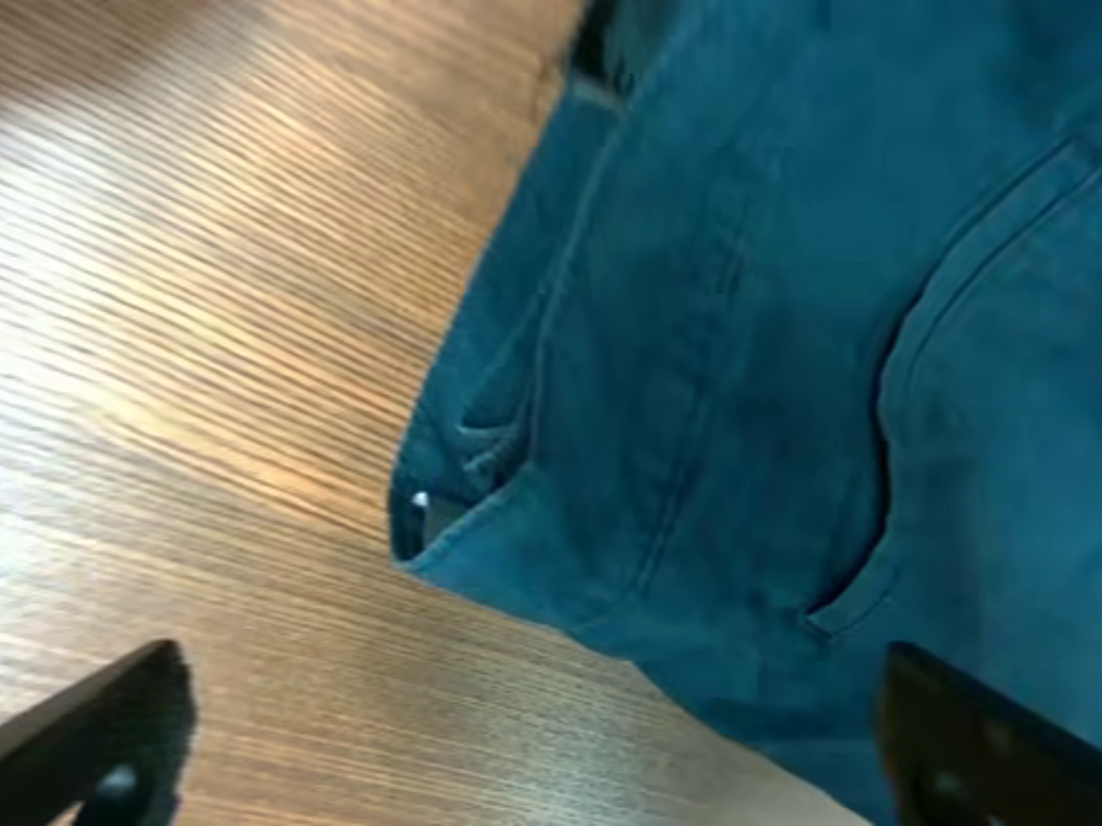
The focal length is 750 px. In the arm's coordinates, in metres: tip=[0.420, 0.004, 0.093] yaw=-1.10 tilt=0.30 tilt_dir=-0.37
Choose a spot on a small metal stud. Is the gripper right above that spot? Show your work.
Small metal stud: pixel (421, 503)
Spot straight below the gripper: (450, 455)
Gap right in the image ≈ -0.008 m
Gap up in the image ≈ -0.013 m
Image right, in the arm's axes = (cos(yaw), sin(yaw)) = (cos(-1.10), sin(-1.10)) = (0.454, -0.891)
Image up, in the arm's axes = (-sin(yaw), cos(yaw)) = (0.891, 0.454)
Move = gap right * image right + gap up * image up = -0.008 * (0.454, -0.891) + (-0.013) * (0.891, 0.454) = (-0.015, 0.001) m
Goal = tip + move = (0.420, 0.004) + (-0.015, 0.001) = (0.405, 0.005) m
Length of the move = sqrt((-0.015)^2 + 0.001^2) = 0.015 m
Lined up (within 0.02 m)? 0.015 < 0.02, so yes
